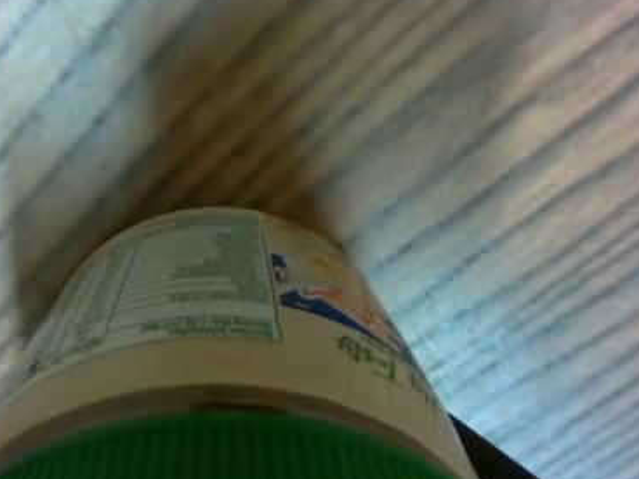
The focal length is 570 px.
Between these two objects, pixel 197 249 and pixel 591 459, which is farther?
pixel 591 459

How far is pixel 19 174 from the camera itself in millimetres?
97

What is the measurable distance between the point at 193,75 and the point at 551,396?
103 millimetres

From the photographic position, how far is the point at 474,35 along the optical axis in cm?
10.3

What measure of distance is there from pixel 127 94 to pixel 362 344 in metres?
0.059

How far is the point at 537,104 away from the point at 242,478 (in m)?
0.088

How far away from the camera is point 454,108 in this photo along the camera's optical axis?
0.352 ft

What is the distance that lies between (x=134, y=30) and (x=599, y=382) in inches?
4.79

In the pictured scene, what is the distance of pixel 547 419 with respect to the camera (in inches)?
5.37

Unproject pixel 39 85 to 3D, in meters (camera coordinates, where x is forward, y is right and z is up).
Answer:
(0.093, -0.049, 0.027)

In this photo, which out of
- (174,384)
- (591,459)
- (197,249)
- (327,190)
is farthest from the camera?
(591,459)

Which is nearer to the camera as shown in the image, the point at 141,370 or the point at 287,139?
the point at 141,370

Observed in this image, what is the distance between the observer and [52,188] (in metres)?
0.099

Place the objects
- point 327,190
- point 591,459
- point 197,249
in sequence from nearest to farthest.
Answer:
point 197,249
point 327,190
point 591,459

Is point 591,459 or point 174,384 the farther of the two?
point 591,459

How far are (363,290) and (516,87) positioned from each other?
0.047 meters

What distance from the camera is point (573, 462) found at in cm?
14.2

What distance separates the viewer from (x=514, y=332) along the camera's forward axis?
4.99 inches

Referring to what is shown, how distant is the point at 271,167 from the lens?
4.14 inches

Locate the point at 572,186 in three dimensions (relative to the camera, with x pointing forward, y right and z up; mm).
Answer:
(117, 48, 10)

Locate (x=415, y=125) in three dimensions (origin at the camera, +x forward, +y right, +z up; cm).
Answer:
(10.7, 1.7, 2.1)

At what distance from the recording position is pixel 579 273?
0.407 ft

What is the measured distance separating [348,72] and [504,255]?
1.93 inches
